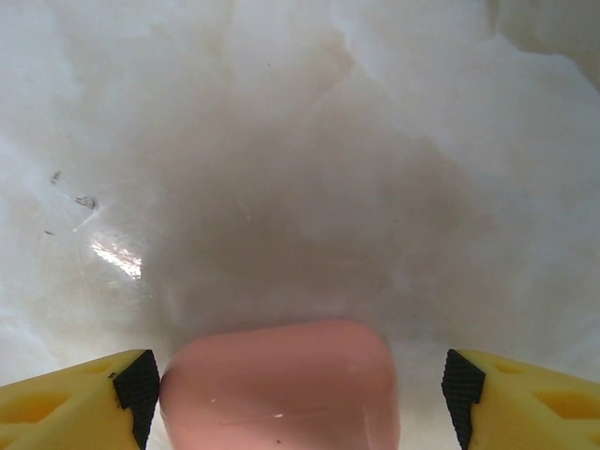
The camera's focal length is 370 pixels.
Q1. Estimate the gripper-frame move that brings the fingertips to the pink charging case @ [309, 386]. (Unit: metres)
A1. right: 0.002 meters / down: 0.001 meters / back: 0.005 meters

